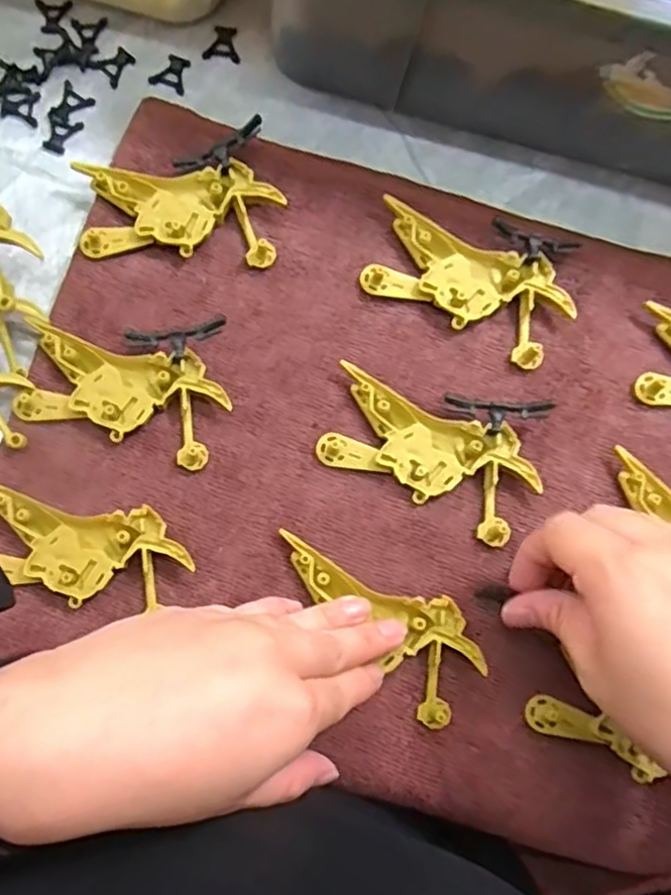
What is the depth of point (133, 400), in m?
0.319
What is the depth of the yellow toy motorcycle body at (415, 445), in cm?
31.8
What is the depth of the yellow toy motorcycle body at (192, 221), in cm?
34.1
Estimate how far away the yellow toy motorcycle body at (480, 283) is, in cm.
33.3
